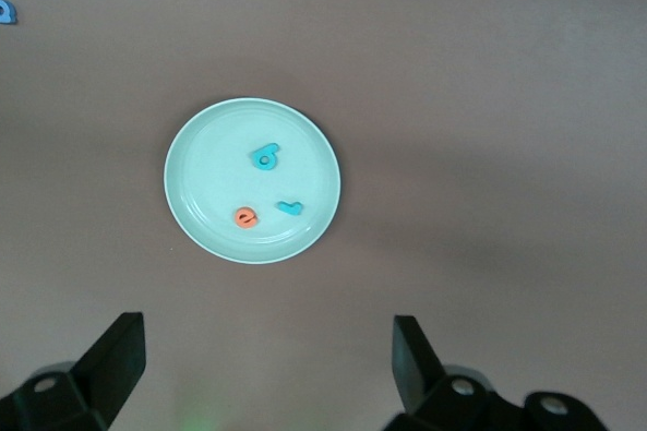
Where does the blue plate at column 250, row 153 sit laterally compared with the fingertips (m)? Count right as positive.

-0.043

vertical gripper-frame offset to the blue plate at column 250, row 153 (m)? Count down as positive.

-0.042

Along the direction of approach, how far does the blue plate at column 250, row 153 lie ahead of the tips (m)?

0.327

